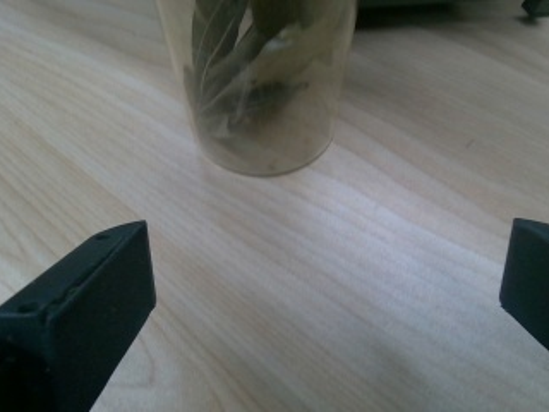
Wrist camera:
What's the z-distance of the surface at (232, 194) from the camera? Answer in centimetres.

15.2

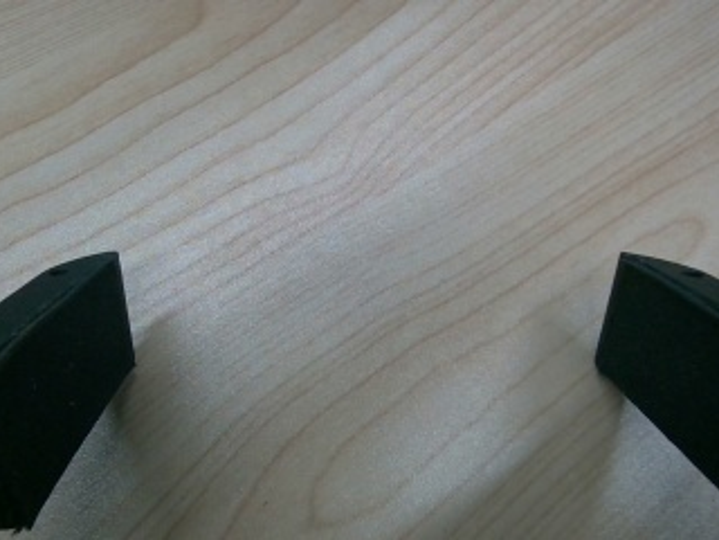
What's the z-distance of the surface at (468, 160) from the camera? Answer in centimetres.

11.9

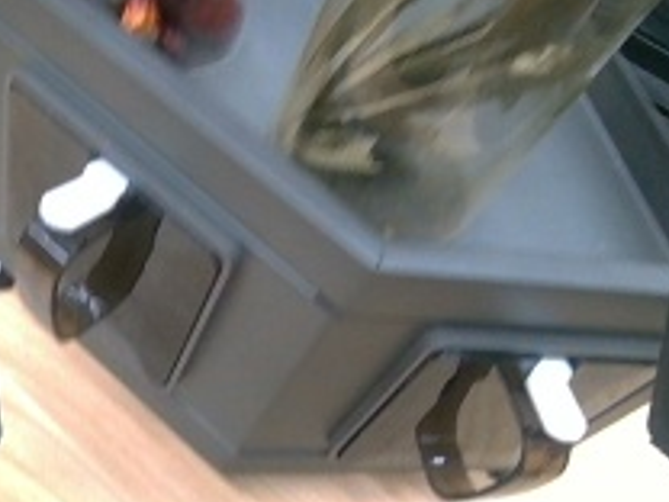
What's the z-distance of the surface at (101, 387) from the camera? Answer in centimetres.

27.0

